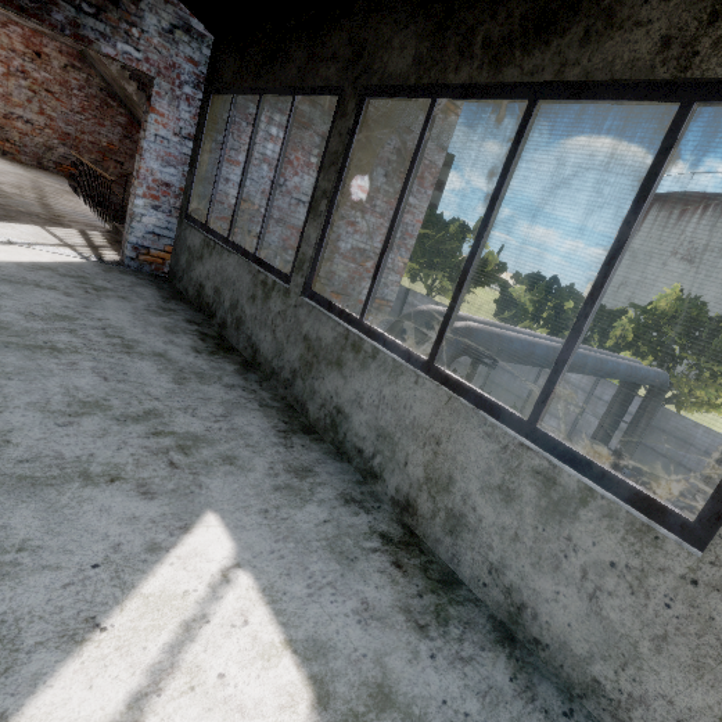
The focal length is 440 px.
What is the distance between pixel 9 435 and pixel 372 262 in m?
6.55

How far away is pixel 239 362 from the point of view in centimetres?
411

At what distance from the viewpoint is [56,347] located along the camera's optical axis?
128 inches

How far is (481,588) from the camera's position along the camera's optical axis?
208 cm

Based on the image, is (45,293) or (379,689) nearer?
(379,689)

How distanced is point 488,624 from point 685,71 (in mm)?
2394

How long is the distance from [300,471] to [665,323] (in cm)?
2188

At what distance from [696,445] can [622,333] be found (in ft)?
23.1

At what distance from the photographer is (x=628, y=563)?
1.60 metres

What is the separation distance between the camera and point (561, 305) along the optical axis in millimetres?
28452

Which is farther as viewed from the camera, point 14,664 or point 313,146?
point 313,146

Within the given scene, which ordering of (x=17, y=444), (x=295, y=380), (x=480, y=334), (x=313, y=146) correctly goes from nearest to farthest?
(x=17, y=444) → (x=295, y=380) → (x=313, y=146) → (x=480, y=334)

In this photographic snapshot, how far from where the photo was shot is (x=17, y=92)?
12600mm

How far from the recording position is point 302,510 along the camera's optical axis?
7.65ft

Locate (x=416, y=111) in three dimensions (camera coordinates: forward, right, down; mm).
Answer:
(7416, 930, -4023)

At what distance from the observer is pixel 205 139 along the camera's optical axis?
569cm

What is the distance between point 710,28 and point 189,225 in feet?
17.7

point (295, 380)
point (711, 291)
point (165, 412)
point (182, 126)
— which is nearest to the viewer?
point (165, 412)

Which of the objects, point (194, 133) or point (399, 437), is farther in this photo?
point (194, 133)

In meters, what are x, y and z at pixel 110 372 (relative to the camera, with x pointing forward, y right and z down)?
(3.15, -1.69, 0.09)

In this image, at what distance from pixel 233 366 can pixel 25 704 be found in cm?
291

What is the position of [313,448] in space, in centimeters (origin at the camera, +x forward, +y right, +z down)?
(301, -31, 60)

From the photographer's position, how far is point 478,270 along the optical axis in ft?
97.2
